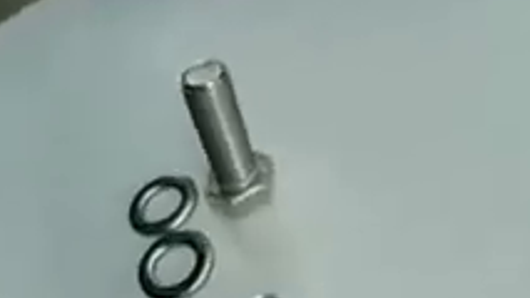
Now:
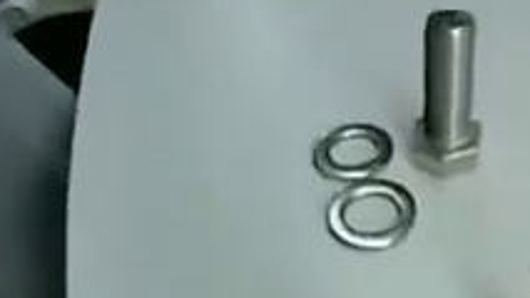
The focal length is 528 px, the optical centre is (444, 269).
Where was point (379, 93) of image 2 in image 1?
[192, 138]
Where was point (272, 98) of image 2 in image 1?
[102, 159]
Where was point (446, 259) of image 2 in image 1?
out of view
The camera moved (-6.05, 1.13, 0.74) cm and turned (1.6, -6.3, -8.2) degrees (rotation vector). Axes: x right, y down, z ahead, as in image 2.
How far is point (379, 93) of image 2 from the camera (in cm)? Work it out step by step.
Same point in image 1: (192, 138)
Lens distortion: too large to triangulate
Depth by eye: about 25.4 cm
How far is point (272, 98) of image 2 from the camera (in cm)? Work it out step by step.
Same point in image 1: (102, 159)
Lens distortion: too large to triangulate
Depth by eye: about 25.3 cm
